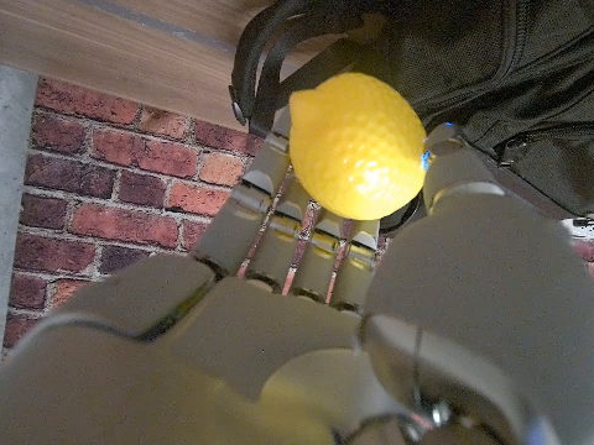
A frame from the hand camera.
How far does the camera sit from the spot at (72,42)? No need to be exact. Around 43 cm.
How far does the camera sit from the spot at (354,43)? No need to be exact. Around 30 cm.
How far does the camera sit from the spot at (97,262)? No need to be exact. Around 58 cm.
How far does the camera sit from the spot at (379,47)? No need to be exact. Around 22 cm.
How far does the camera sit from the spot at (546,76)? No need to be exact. Around 15 cm.
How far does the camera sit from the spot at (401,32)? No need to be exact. Around 20 cm.
